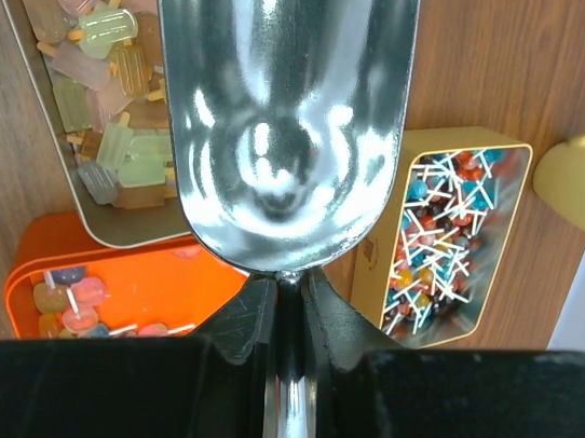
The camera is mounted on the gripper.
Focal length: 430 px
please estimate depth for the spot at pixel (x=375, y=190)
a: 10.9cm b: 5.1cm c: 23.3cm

a

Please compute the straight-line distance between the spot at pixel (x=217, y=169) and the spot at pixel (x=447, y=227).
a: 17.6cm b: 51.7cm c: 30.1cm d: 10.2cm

c

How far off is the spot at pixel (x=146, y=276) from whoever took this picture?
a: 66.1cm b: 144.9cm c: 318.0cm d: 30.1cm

d

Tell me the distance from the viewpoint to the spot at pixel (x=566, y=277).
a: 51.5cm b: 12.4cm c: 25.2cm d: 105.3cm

a

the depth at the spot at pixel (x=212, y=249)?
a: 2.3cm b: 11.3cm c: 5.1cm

b

